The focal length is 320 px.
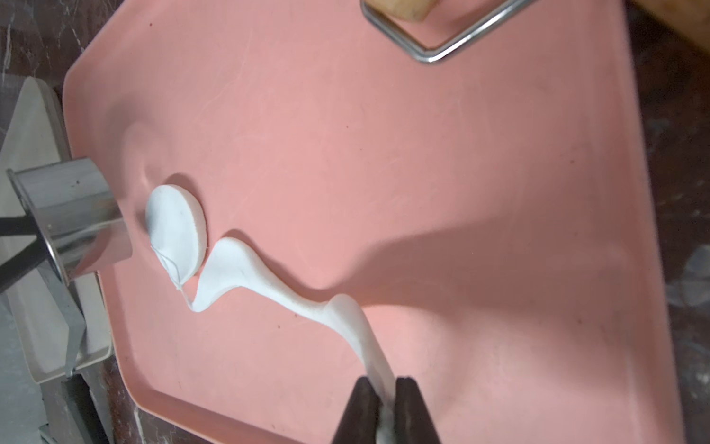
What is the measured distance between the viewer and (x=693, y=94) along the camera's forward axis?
0.075 metres

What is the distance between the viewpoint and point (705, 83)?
7.3cm

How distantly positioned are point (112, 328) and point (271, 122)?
0.854 feet

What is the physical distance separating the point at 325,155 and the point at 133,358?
0.288 m

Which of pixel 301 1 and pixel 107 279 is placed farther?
pixel 107 279

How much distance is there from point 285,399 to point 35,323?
54.4cm

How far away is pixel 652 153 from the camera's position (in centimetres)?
8.2

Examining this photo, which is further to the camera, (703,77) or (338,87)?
(338,87)

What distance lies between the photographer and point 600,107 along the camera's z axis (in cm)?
8.4

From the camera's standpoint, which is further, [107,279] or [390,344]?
[107,279]

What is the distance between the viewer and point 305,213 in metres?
0.160

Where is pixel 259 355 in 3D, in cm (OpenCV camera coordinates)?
(-5.6, 7.4, 20.3)

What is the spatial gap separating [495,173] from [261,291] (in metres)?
0.136

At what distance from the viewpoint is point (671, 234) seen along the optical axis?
0.270ft

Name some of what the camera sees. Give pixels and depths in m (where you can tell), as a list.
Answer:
- dough [284, 295]: 0.173 m
- clear cup [74, 211]
- dumpling wrapper [178, 228]: 0.220 m

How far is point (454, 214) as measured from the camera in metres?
0.116

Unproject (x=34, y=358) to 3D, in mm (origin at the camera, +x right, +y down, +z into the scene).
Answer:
(-483, 192, 544)

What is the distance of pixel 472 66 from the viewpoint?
4.07 inches
